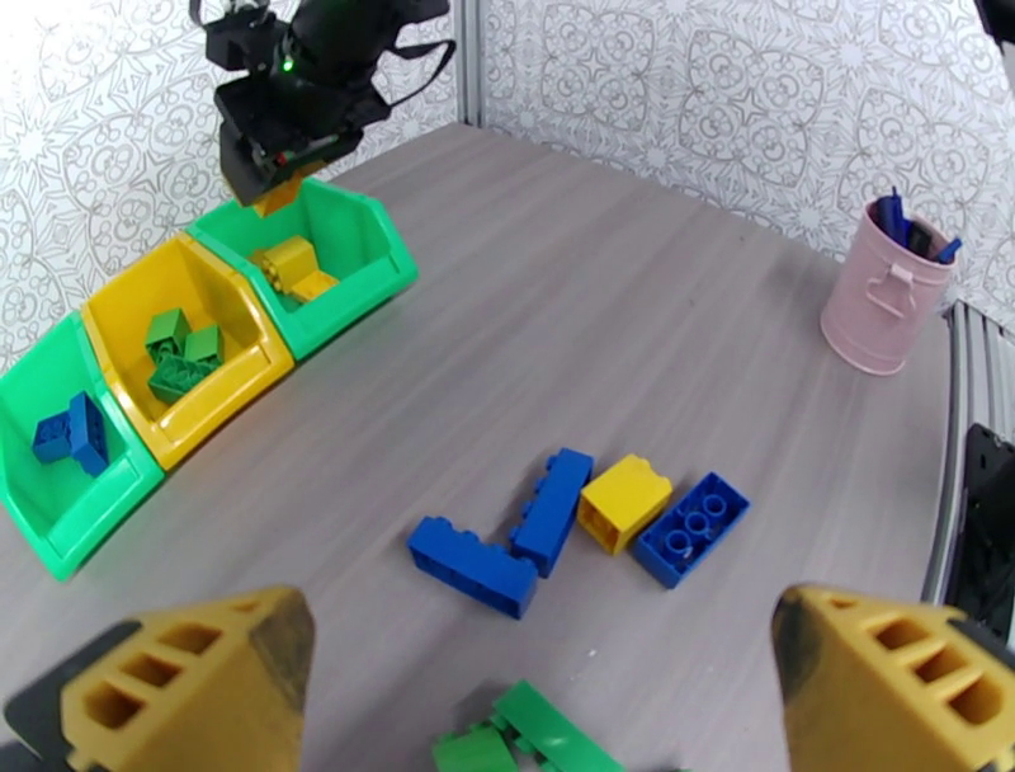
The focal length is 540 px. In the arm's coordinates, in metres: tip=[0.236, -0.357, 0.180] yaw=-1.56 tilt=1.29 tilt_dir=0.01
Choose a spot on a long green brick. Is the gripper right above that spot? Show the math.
Long green brick: at (523, 709)
Going straight down, the gripper lands at: (527, 720)
Offset right in the image ≈ -0.002 m
Offset up in the image ≈ 0.005 m
Image right, in the arm's axes = (cos(yaw), sin(yaw)) = (cos(-1.56), sin(-1.56)) = (0.011, -1.000)
Image up, in the arm's axes = (-sin(yaw), cos(yaw)) = (1.000, 0.011)
Move = offset right × image right + offset up × image up = -0.002 × (0.011, -1.000) + 0.005 × (1.000, 0.011) = (0.005, 0.002) m
Target = tip + move = (0.236, -0.357) + (0.005, 0.002) = (0.241, -0.355) m
Length of the move = √(0.005² + 0.002²) = 0.005 m
Lined up (within 0.02 m)? 0.005 < 0.02, so yes
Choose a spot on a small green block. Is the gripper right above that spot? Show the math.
Small green block: at (166, 330)
Going straight down, the gripper lands at: (527, 720)
Offset right in the image ≈ -0.287 m
Offset up in the image ≈ 0.238 m
Image right, in the arm's axes = (cos(yaw), sin(yaw)) = (cos(-1.56), sin(-1.56)) = (0.011, -1.000)
Image up, in the arm's axes = (-sin(yaw), cos(yaw)) = (1.000, 0.011)
Move = offset right × image right + offset up × image up = -0.287 × (0.011, -1.000) + 0.238 × (1.000, 0.011) = (0.235, 0.290) m
Target = tip + move = (0.236, -0.357) + (0.235, 0.290) = (0.471, -0.067) m
Length of the move = √(0.235² + 0.290²) = 0.373 m
Lined up (within 0.02 m)? 0.373 ≥ 0.02, so no
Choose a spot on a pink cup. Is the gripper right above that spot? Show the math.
Pink cup: at (886, 293)
Going straight down, the gripper lands at: (527, 720)
Offset right in the image ≈ 0.266 m
Offset up in the image ≈ 0.240 m
Image right, in the arm's axes = (cos(yaw), sin(yaw)) = (cos(-1.56), sin(-1.56)) = (0.011, -1.000)
Image up, in the arm's axes = (-sin(yaw), cos(yaw)) = (1.000, 0.011)
Move = offset right × image right + offset up × image up = 0.266 × (0.011, -1.000) + 0.240 × (1.000, 0.011) = (0.243, -0.263) m
Target = tip + move = (0.236, -0.357) + (0.243, -0.263) = (0.479, -0.620) m
Length of the move = √(0.243² + (-0.263)²) = 0.358 m
Lined up (within 0.02 m)? 0.358 ≥ 0.02, so no
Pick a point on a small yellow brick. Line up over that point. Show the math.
Small yellow brick: at (628, 494)
Going straight down, the gripper lands at: (527, 720)
Offset right in the image ≈ 0.052 m
Offset up in the image ≈ 0.116 m
Image right, in the arm's axes = (cos(yaw), sin(yaw)) = (cos(-1.56), sin(-1.56)) = (0.011, -1.000)
Image up, in the arm's axes = (-sin(yaw), cos(yaw)) = (1.000, 0.011)
Move = offset right × image right + offset up × image up = 0.052 × (0.011, -1.000) + 0.116 × (1.000, 0.011) = (0.117, -0.051) m
Target = tip + move = (0.236, -0.357) + (0.117, -0.051) = (0.353, -0.408) m
Length of the move = √(0.117² + (-0.051)²) = 0.128 m
Lined up before the move (within 0.02 m)? 0.128 ≥ 0.02, so no
